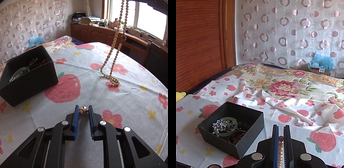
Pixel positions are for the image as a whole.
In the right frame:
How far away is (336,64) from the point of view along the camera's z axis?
182.2 cm

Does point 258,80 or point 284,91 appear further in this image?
point 258,80

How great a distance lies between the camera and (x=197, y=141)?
339mm

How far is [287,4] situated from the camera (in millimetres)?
1807

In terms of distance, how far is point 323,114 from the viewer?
0.77 meters

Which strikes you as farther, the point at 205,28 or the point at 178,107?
the point at 205,28

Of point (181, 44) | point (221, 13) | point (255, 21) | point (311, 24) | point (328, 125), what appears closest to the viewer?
point (328, 125)

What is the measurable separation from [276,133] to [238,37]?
8.154 ft

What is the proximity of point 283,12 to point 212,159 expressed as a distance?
6.862 feet

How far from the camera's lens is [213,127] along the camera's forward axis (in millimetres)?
352

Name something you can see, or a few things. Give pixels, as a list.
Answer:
- pearl necklace (279, 159)

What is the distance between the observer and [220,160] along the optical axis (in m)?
0.28

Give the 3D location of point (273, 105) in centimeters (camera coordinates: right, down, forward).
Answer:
(9.0, 14.4, 93.3)

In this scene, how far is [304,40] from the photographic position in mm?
1933

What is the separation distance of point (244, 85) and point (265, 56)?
4.154 feet

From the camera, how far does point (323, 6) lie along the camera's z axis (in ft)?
5.21

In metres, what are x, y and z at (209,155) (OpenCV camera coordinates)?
(-0.134, 0.173, 0.297)

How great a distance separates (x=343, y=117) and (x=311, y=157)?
0.73 meters
